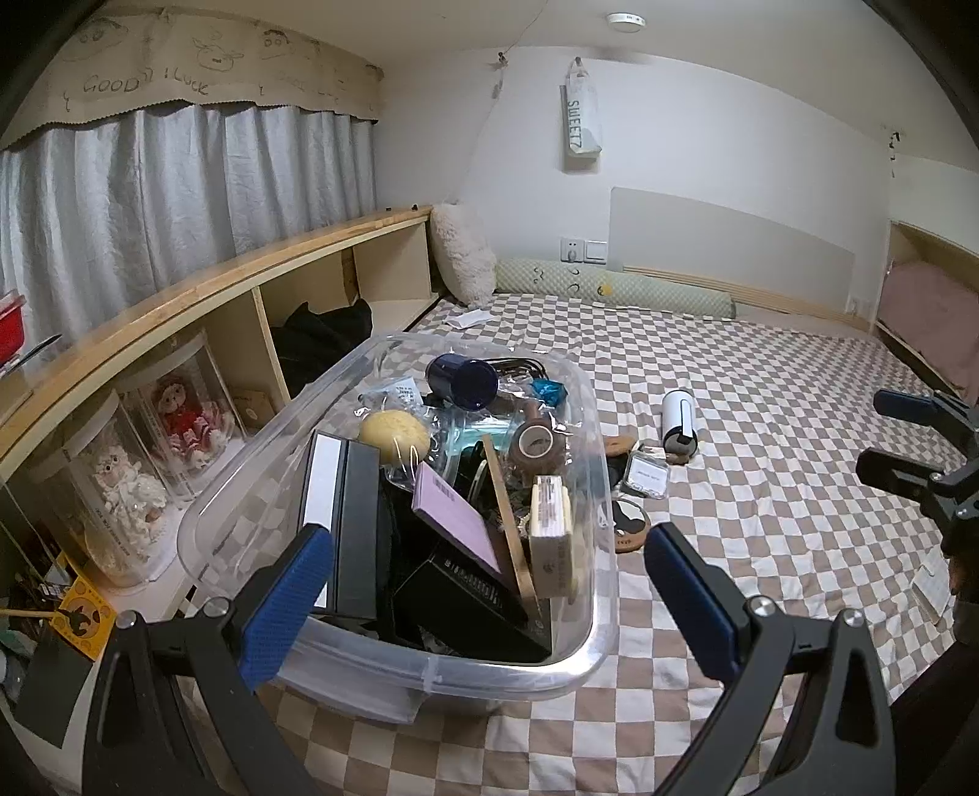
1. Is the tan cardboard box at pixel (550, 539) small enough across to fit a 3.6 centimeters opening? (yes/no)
yes
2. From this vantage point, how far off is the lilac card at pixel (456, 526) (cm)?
22.4 centimeters
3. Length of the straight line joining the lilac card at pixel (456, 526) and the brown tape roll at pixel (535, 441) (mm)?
131 millimeters
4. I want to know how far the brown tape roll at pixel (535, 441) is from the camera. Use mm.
330 millimeters
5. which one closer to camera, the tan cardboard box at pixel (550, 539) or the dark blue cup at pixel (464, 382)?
the tan cardboard box
